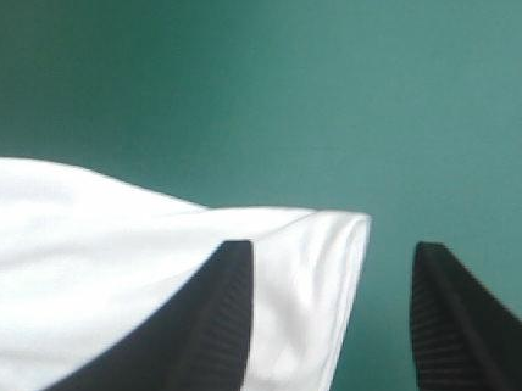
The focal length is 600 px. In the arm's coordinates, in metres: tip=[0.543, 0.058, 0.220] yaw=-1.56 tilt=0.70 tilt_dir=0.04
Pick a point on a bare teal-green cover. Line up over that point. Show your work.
Bare teal-green cover: at (521, 44)
Where the gripper would land: (335, 310)
Offset right in the image ≈ 0.086 m
Offset up in the image ≈ 0.121 m
Image right, in the arm's axes = (cos(yaw), sin(yaw)) = (cos(-1.56), sin(-1.56)) = (0.011, -1.000)
Image up, in the arm's axes = (-sin(yaw), cos(yaw)) = (1.000, 0.011)
Move = offset right · image right + offset up · image up = 0.086 · (0.011, -1.000) + 0.121 · (1.000, 0.011) = (0.122, -0.085) m
New position = tip + move = (0.543, 0.058) + (0.122, -0.085) = (0.665, -0.027) m
Length of the move = √(0.122² + (-0.085)²) = 0.149 m
Already lined up (within 0.02 m)? 0.149 ≥ 0.02, so no
